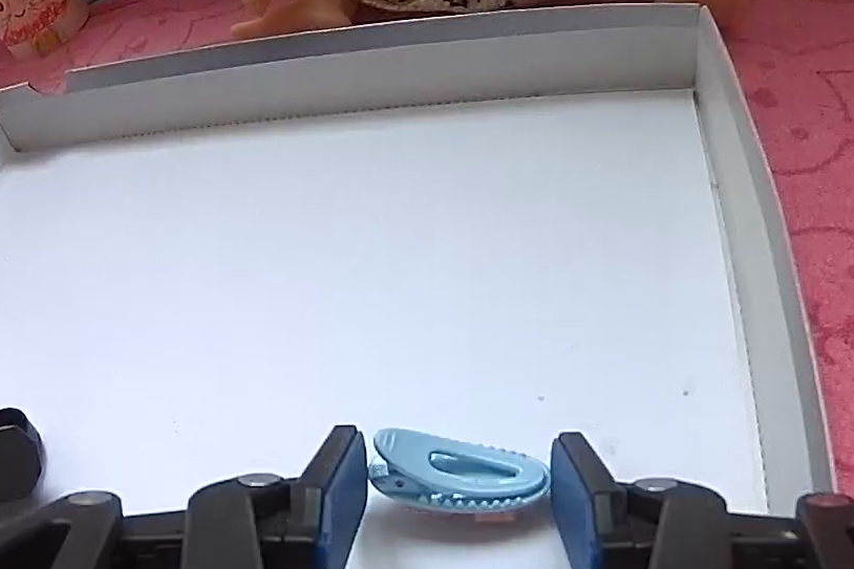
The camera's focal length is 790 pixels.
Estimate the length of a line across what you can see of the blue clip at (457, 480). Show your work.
Actual size: about 1.5 cm
Edges: (451, 510), (465, 443)
Apparent size = sqrt((465 - 451)^2 + (510 - 443)^2) = 68 px
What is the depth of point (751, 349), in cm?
18.3
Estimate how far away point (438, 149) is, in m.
0.261
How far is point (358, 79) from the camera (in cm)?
27.4
